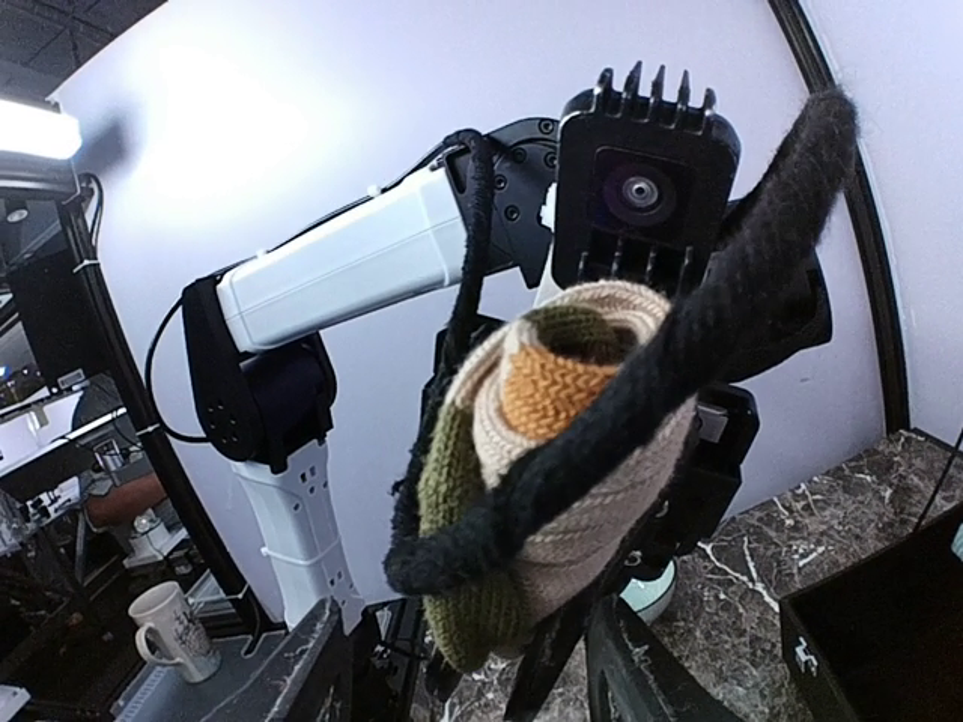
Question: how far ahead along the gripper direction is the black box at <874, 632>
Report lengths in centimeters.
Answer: 10.4

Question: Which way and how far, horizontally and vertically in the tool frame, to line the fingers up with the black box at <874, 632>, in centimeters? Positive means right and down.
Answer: [+33.0, +23.4]

